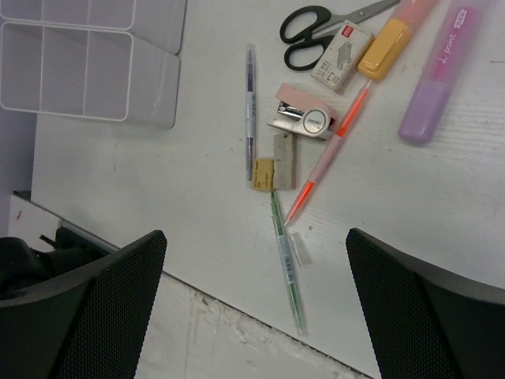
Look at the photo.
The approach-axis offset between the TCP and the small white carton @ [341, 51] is 181 millimetres.
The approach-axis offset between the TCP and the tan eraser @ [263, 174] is 135 millimetres.
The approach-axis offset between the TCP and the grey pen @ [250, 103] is 200 millimetres.
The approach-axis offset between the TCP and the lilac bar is 132 millimetres.
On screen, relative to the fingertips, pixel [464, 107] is higher.
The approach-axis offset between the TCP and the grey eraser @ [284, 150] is 143 millimetres.
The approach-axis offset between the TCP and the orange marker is 165 millimetres.
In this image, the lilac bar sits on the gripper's right.
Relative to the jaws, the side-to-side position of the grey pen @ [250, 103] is 8 millimetres left.
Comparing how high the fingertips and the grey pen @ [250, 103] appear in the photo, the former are lower.
